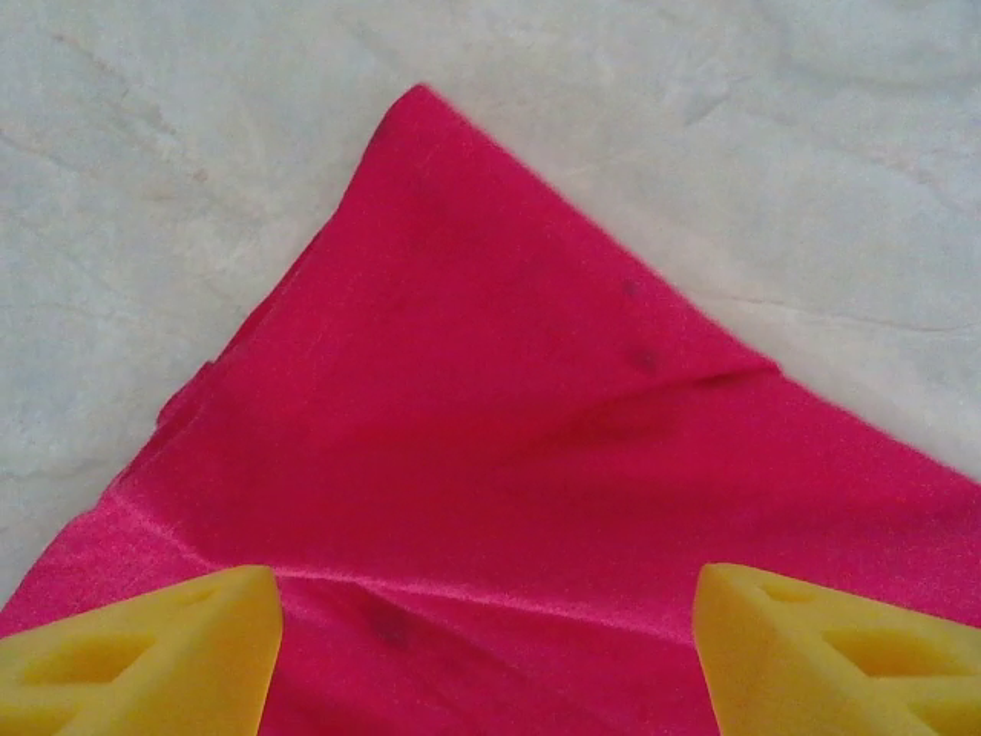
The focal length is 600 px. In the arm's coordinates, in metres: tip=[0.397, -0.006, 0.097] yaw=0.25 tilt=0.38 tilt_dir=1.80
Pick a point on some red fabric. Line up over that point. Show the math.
Red fabric: at (485, 443)
Where the gripper would land: (482, 474)
Gap right in the picture ~ 0.000 m
Gap up in the picture ~ 0.009 m
Picture right, in the arm's axes = (cos(yaw), sin(yaw)) = (cos(0.25), sin(0.25)) = (0.969, 0.247)
Picture up, in the arm's axes = (-sin(yaw), cos(yaw)) = (-0.247, 0.969)
Move = gap right * picture right + gap up * picture up = 0.000 * (0.969, 0.247) + 0.009 * (-0.247, 0.969) = (-0.002, 0.009) m
Goal = tip + move = (0.397, -0.006) + (-0.002, 0.009) = (0.395, 0.003) m
Distance to move = sqrt((-0.002)**2 + 0.009**2) = 0.009 m
Lined up before moving (within 0.02 m)? 0.009 < 0.02, so yes
